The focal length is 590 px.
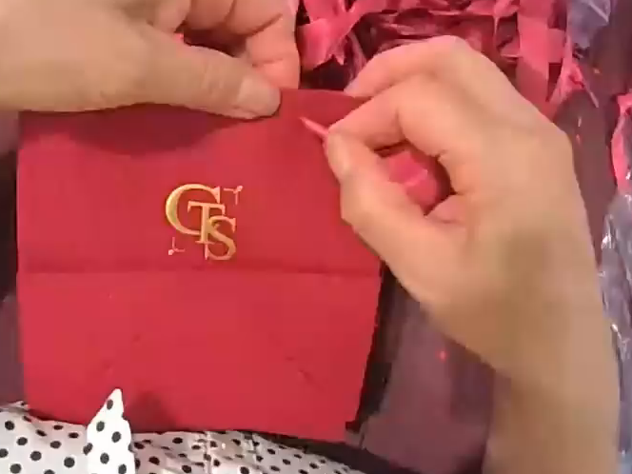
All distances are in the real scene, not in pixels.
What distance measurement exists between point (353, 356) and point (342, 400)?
2.2cm

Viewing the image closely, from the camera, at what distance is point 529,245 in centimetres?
16.1

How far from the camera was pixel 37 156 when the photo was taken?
7.40 inches

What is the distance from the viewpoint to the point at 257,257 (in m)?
0.219

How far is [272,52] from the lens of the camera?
0.620ft

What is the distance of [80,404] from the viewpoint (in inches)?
7.96

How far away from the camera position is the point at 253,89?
0.184 m

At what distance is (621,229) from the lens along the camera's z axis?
389 millimetres

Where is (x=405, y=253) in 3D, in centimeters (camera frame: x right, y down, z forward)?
(2.8, 0.5, 17.9)

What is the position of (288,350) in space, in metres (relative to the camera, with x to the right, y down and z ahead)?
(-0.011, 0.045, 0.230)

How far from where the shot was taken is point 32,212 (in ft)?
0.623

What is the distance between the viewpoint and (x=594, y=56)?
0.415 metres

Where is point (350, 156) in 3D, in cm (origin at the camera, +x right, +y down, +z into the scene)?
(1.1, -2.6, 18.9)
